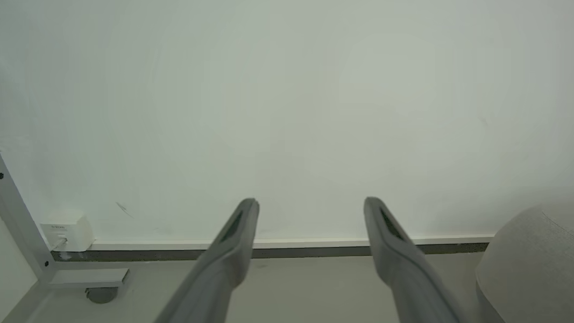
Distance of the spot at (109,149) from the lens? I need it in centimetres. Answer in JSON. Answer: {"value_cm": 62.6}
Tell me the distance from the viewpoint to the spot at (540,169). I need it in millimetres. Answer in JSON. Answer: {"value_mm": 682}
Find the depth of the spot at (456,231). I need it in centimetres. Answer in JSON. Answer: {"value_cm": 76.5}
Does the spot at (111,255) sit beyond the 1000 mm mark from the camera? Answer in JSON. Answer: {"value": false}
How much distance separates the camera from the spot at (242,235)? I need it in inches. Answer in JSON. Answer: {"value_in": 3.4}
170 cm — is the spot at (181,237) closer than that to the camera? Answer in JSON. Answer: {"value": true}
